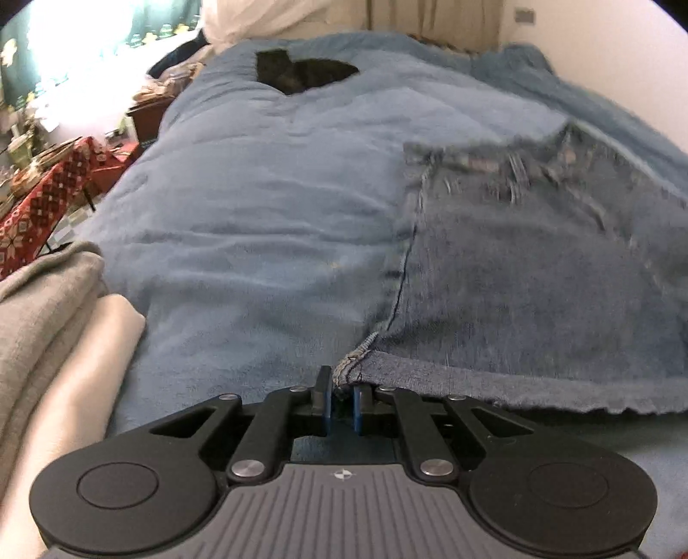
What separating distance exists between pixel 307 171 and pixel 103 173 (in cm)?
137.6

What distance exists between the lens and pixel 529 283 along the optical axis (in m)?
0.21

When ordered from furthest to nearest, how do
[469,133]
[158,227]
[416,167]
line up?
[469,133]
[416,167]
[158,227]

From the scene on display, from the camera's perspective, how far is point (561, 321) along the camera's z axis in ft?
0.61

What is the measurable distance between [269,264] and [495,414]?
19.2cm

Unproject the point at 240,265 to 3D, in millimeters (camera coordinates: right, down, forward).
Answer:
(-80, -24, 232)

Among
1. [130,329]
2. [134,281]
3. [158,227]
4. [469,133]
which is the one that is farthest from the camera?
[469,133]

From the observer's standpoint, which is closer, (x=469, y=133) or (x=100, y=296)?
(x=100, y=296)

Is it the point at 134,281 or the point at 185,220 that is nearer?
the point at 134,281

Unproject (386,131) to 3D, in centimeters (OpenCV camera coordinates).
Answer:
(6.3, -25.1, 43.5)

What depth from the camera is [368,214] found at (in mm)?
284

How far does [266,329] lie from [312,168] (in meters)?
0.24

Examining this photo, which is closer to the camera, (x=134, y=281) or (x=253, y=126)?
(x=134, y=281)

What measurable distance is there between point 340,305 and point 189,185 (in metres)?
0.27

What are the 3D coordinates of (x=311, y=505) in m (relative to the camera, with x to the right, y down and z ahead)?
(-0.007, 0.041, 0.052)

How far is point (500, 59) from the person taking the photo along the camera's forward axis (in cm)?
103.0

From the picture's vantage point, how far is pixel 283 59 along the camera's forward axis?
31.52 inches

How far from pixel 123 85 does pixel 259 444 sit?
214.4 cm

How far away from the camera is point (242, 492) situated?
0.177 ft

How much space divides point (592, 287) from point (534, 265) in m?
0.06

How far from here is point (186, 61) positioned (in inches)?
44.74

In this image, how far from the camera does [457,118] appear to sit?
1.546 ft

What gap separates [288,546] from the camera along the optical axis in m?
0.04
